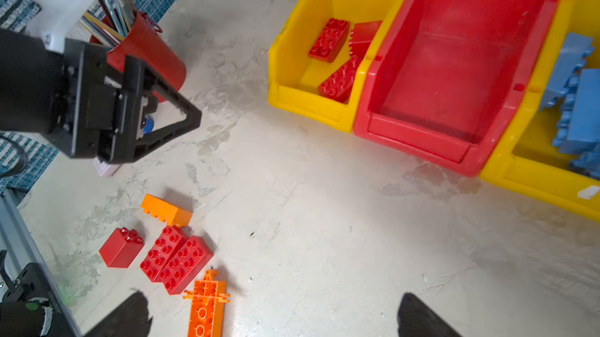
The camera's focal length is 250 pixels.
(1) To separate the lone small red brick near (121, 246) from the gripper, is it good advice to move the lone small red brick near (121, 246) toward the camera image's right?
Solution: no
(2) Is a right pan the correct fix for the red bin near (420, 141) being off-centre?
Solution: yes
